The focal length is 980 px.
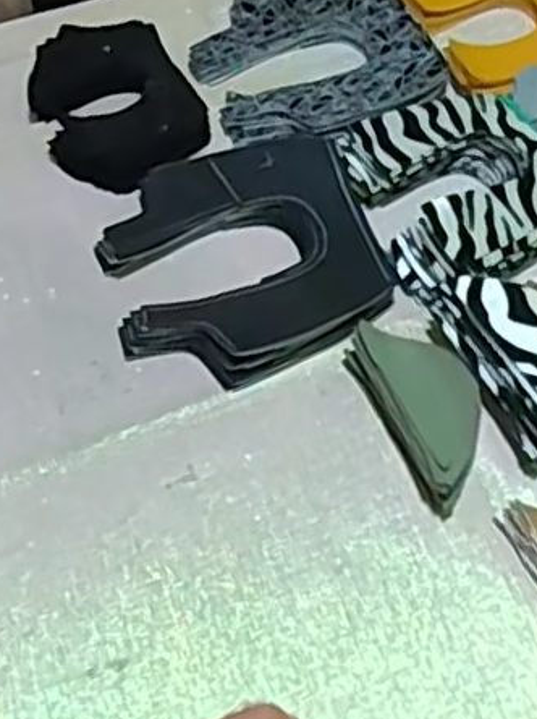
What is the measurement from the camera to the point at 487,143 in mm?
726

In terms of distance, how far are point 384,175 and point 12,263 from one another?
0.922ft

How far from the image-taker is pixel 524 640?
58.0cm

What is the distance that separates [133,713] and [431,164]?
1.397 ft

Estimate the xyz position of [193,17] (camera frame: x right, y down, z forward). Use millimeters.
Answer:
(-66, -302, 843)

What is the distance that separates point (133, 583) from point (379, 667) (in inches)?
5.86

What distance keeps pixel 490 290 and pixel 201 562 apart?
245 millimetres

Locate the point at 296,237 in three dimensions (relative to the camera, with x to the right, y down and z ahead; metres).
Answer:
(0.021, -0.089, 0.713)

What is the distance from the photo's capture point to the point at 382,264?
69.2 centimetres

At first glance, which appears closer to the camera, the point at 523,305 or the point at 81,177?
the point at 523,305

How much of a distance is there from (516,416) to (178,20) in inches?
18.15

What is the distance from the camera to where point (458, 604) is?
59.1cm

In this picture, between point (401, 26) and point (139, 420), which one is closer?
point (139, 420)

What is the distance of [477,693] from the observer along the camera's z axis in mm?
566

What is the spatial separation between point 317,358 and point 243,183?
0.494 ft

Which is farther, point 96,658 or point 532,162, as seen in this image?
point 532,162

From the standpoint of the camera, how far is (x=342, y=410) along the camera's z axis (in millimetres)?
653

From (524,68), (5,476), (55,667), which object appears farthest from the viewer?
(524,68)

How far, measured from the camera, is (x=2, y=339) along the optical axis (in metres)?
0.68

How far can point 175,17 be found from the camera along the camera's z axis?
2.752 feet

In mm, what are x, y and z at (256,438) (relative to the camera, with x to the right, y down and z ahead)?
(-8, 50, 644)

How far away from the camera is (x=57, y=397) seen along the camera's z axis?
659mm

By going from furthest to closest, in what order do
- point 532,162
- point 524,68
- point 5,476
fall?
1. point 524,68
2. point 532,162
3. point 5,476
